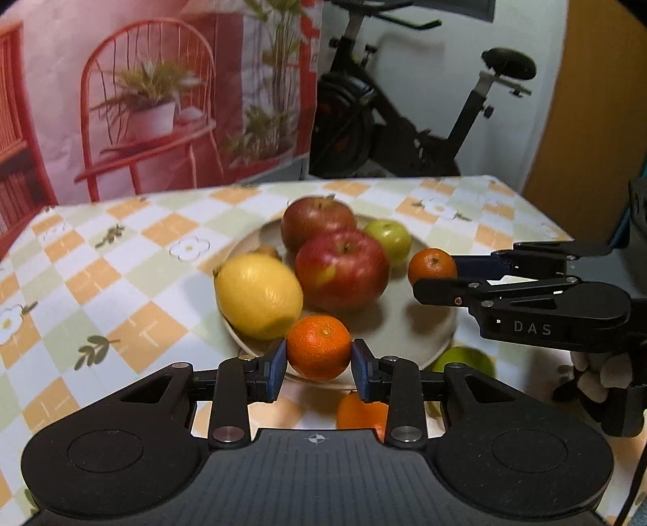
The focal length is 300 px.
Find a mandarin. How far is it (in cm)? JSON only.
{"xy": [318, 344], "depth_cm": 14.2}
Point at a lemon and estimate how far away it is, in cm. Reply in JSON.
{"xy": [259, 299], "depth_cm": 18.6}
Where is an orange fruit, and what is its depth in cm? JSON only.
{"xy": [358, 414], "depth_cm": 15.0}
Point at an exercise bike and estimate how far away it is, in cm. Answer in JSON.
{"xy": [404, 121], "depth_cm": 96.0}
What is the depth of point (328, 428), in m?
0.172
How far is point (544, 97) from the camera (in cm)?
83.7
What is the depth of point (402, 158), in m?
1.168
